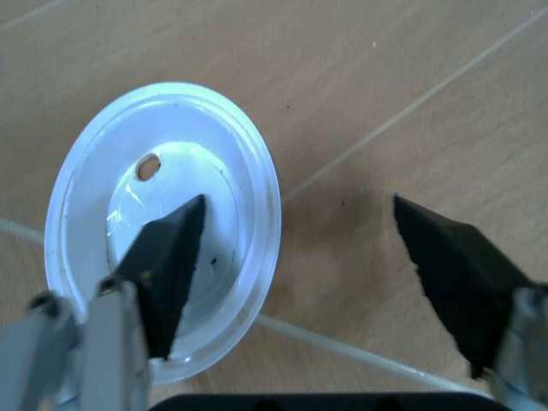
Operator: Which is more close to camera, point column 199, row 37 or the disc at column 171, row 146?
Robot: The disc at column 171, row 146
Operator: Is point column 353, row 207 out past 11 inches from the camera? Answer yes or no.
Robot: No
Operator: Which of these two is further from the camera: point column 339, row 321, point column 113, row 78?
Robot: Point column 113, row 78
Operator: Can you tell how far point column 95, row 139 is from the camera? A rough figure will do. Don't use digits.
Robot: Five inches
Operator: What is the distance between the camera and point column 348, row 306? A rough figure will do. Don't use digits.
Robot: Six inches
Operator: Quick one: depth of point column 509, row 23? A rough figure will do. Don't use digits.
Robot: Seven inches
